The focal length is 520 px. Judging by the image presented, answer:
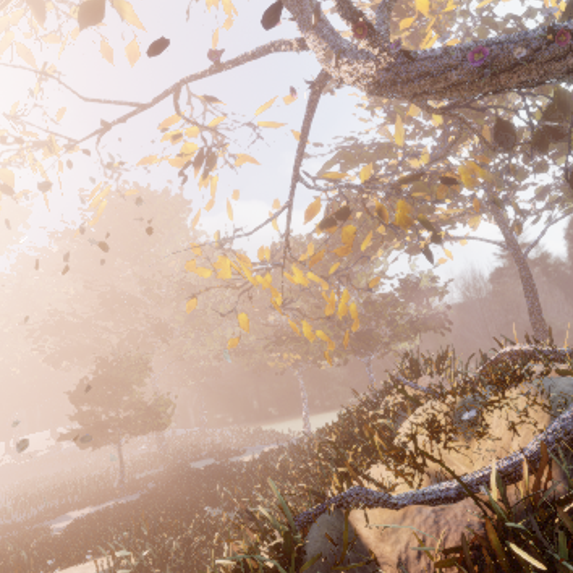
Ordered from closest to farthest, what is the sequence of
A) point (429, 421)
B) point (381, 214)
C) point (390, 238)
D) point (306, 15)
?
point (429, 421)
point (306, 15)
point (381, 214)
point (390, 238)

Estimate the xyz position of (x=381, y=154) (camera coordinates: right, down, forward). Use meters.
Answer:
(5.81, -8.08, 30.83)

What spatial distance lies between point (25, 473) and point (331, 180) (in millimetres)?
70544

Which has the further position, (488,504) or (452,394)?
(452,394)

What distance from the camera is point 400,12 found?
32.5 m

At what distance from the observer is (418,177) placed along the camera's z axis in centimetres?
1649

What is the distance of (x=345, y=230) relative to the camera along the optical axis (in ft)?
62.1

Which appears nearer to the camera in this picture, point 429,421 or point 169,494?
point 429,421

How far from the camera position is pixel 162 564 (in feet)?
55.0

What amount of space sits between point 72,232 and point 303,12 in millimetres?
42740

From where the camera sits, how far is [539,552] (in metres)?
5.24

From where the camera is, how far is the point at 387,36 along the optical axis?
10.0m

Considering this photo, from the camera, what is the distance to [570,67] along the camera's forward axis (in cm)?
792

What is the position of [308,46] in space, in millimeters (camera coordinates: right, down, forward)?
(529, -5554, 11623)

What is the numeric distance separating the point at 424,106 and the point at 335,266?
7605 mm

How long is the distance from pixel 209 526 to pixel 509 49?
17.8 metres

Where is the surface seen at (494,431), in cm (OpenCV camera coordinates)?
(331, 227, 820)

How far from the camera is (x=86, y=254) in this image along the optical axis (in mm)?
49507

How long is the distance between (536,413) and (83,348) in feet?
148

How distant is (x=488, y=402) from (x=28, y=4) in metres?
16.4

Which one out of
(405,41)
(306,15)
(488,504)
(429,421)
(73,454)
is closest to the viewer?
(488,504)

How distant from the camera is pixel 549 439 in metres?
6.40

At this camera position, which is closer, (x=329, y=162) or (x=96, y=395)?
(x=329, y=162)
